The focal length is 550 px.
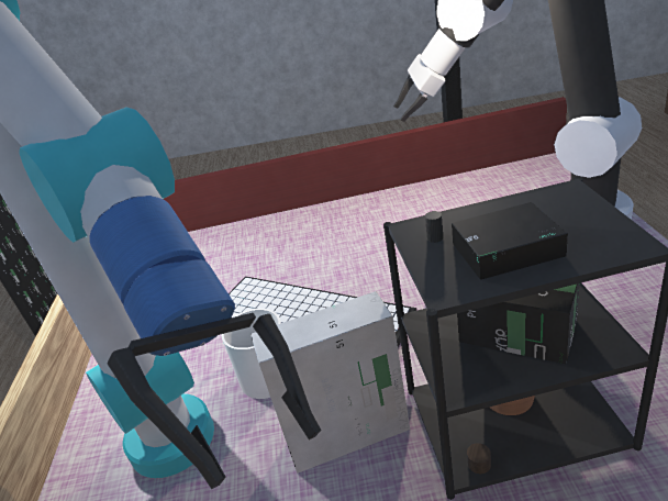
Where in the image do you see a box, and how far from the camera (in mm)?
(509,240), 521 mm

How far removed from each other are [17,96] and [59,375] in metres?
0.545

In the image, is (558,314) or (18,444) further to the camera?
(18,444)

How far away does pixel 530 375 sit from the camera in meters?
0.592

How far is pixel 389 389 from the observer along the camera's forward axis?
0.687m

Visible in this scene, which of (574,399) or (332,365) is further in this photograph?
(574,399)

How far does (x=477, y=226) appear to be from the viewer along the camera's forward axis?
0.549m

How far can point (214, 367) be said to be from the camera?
90.4cm

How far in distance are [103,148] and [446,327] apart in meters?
0.431

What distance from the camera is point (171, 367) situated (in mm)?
699

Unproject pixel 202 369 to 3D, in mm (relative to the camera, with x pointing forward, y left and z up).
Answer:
(905, 215, -195)

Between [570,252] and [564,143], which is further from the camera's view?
[564,143]

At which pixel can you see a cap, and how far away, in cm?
(434, 226), 57.7 cm

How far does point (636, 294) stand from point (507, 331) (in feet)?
1.283

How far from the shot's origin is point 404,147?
4.140 feet

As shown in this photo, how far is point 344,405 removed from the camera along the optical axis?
677 mm

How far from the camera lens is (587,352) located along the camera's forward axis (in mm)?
605

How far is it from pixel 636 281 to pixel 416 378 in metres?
0.404

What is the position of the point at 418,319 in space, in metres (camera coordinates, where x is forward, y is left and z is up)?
(0.697, -0.106, -0.086)
